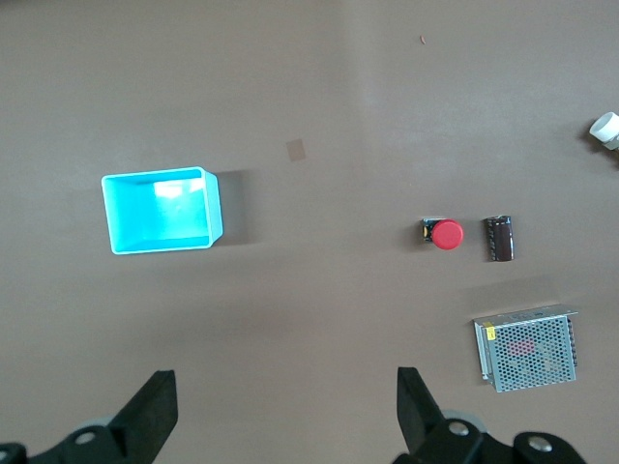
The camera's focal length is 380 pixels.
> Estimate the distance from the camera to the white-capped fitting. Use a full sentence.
In camera coordinates, the white-capped fitting has a depth of 484 mm.
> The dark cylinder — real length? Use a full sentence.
Based on the photo, the length of the dark cylinder is estimated at 65 mm.
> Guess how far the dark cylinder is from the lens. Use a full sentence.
As far as I can tell, the dark cylinder is 525 mm from the camera.
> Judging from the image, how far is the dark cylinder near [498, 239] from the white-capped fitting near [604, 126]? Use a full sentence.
The segment joining the dark cylinder and the white-capped fitting has a length of 194 mm.
